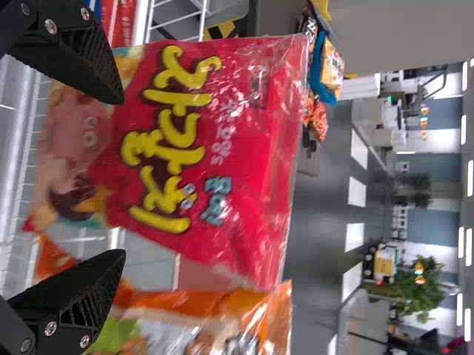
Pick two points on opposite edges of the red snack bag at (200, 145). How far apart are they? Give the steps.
Actual size ≈ 18.0 cm
Edge pixels: (54, 117), (293, 163)
Size in the image = √((293 − 54)² + (163 − 117)²) = 243 px
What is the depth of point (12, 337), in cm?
8.3
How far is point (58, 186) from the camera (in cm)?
21.1
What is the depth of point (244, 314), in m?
0.189
